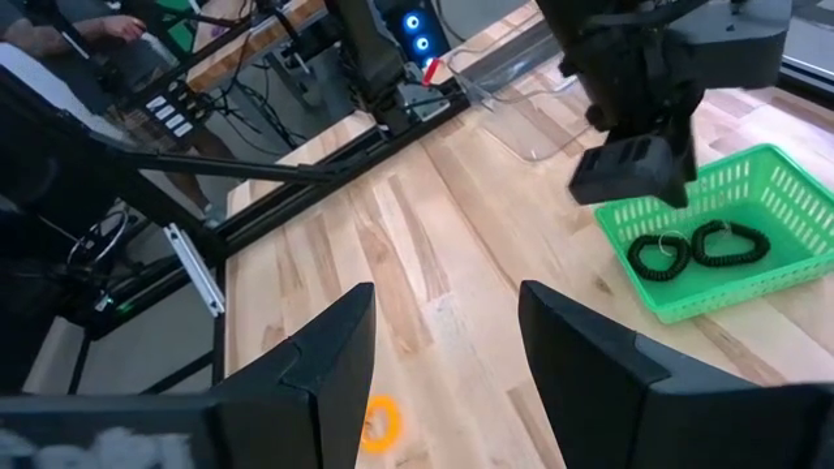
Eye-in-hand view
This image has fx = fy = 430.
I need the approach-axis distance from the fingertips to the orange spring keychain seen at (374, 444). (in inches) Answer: 8.4
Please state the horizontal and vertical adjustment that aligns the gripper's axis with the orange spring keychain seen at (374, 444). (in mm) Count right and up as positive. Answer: [-50, -277]
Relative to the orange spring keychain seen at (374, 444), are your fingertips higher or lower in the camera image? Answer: higher
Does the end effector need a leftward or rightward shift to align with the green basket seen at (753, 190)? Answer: right
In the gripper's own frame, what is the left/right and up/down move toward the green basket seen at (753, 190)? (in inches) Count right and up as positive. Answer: [11.6, -1.6]
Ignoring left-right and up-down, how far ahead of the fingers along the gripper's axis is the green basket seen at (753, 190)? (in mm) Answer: 274
